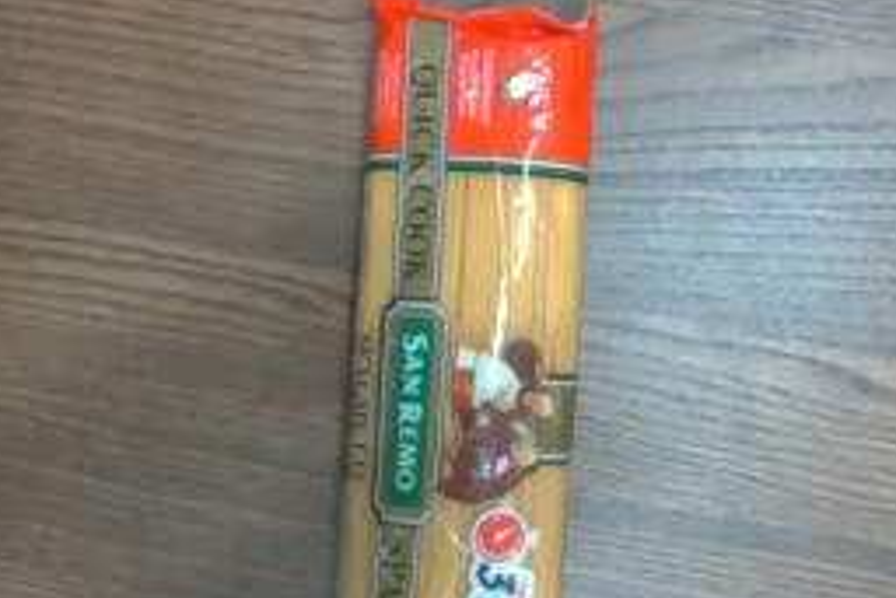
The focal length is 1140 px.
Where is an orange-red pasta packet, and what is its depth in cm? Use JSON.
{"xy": [481, 113], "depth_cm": 41.7}
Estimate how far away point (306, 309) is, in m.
0.444
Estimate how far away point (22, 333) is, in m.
0.443
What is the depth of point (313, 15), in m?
0.450
